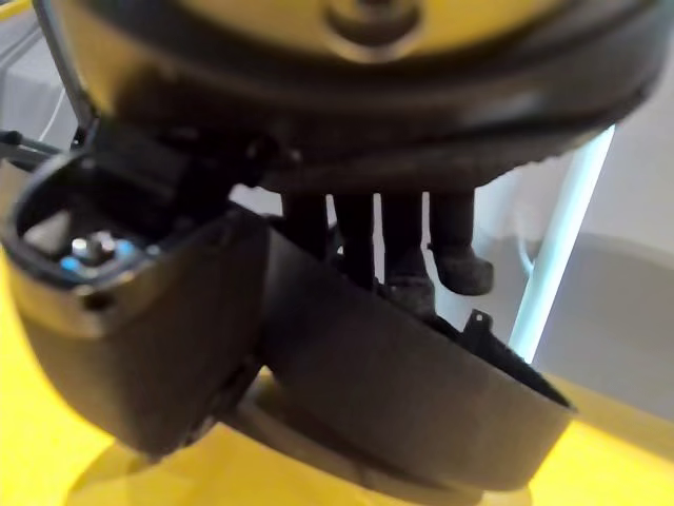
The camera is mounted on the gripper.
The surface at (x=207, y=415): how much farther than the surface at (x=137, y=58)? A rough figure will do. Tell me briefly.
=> About 3 centimetres further away.
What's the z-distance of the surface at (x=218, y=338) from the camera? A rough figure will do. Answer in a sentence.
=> The camera is 7 centimetres from the surface at (x=218, y=338).
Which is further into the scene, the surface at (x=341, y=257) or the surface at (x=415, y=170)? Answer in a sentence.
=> I think the surface at (x=341, y=257).
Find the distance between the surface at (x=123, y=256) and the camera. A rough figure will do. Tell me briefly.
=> Around 5 centimetres.
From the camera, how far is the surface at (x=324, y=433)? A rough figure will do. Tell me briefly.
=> 8 centimetres, roughly.
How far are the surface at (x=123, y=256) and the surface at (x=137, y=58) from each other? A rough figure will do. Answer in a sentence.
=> That's roughly 3 centimetres.
